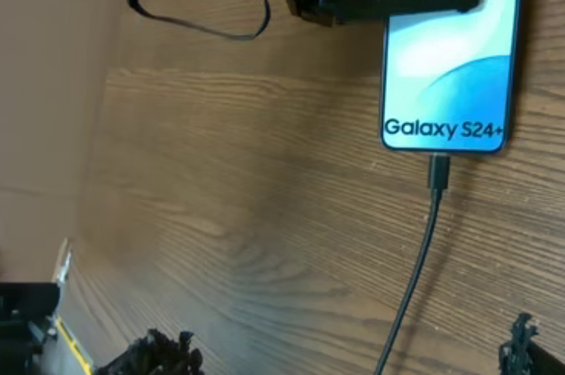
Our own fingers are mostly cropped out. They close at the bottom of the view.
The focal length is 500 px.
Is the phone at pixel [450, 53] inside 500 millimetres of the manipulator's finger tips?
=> yes
